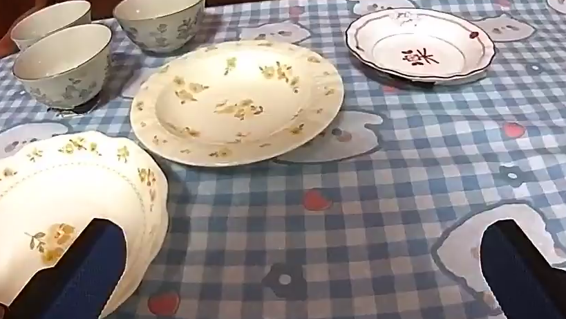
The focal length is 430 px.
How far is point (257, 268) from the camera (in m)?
0.285
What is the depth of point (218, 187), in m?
0.350
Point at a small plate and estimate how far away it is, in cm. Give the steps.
Position in the image: (415, 43)
Opposite edges: (345, 33), (492, 55)
Apparent size = sqrt((492 - 345)^2 + (55 - 33)^2) = 149 px
Actual size: about 17.5 cm
Distance = focal length * actual size / apparent size = 430 * 17.5 / 149 = 50.5 cm
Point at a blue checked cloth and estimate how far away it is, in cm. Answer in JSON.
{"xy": [315, 315], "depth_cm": 25.2}
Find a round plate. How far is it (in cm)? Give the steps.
Position in the image: (250, 99)
Opposite edges: (131, 113), (342, 92)
Apparent size = sqrt((342 - 131)^2 + (113 - 92)^2) = 212 px
Actual size: about 20.4 cm
Distance = focal length * actual size / apparent size = 430 * 20.4 / 212 = 41.4 cm
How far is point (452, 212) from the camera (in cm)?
31.6
